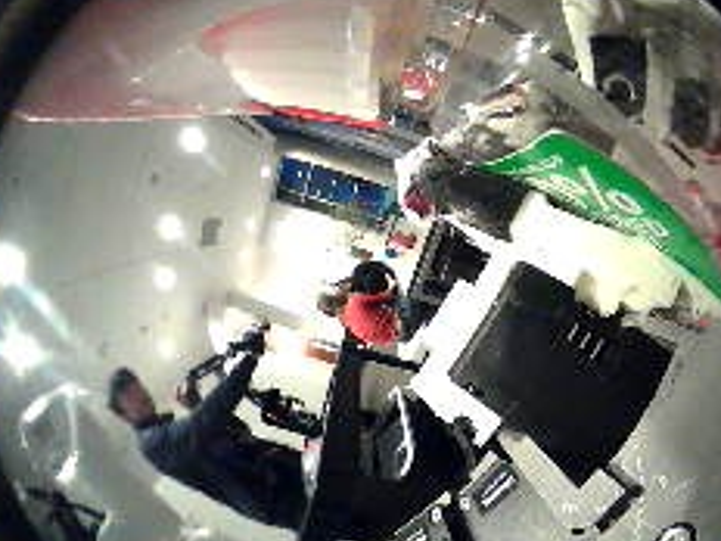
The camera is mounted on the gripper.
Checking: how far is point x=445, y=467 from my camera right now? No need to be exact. 0.5 m, roughly.
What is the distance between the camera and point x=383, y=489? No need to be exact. Roughly 0.4 m.
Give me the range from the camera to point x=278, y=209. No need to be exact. 5.9 m, roughly.
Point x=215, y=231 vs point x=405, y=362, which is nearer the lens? I'd say point x=405, y=362.
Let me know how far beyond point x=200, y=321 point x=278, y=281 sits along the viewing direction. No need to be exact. About 1.4 m further away.
